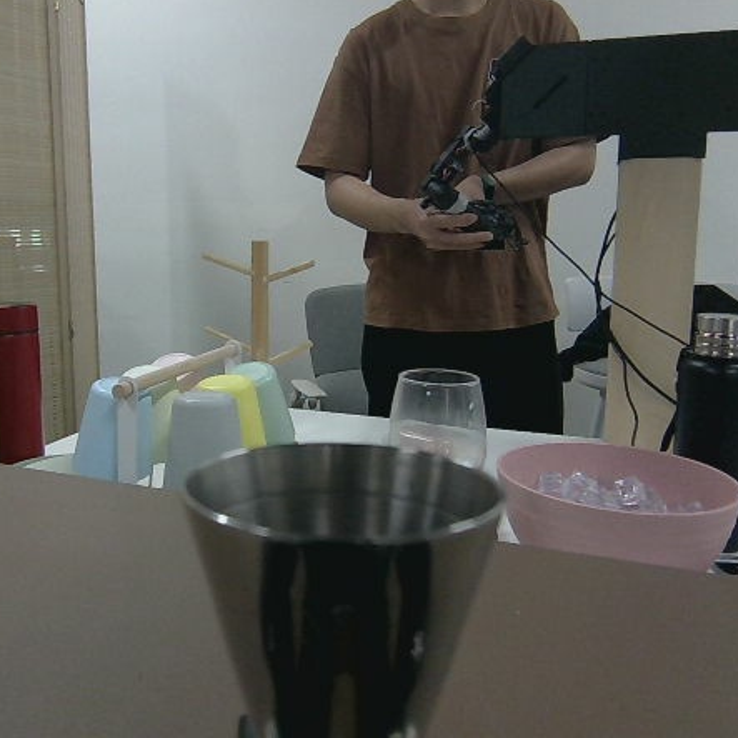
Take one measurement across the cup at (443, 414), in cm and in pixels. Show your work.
Actual size ≈ 7.1 cm
Edge pixels: (391, 404), (484, 423)
Size in pixels = sqrt((484 - 391)^2 + (423 - 404)^2) = 95 px
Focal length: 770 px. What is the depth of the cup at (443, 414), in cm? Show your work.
Depth = focal length * actual size / size in pixels = 770 * 7.1 / 95 = 57.5 cm
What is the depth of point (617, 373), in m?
1.040
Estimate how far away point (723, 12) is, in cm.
213.6
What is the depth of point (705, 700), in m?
0.346
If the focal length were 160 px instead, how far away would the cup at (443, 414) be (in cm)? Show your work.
Depth = focal length * actual size / size in pixels = 160 * 7.1 / 95 = 12.0 cm
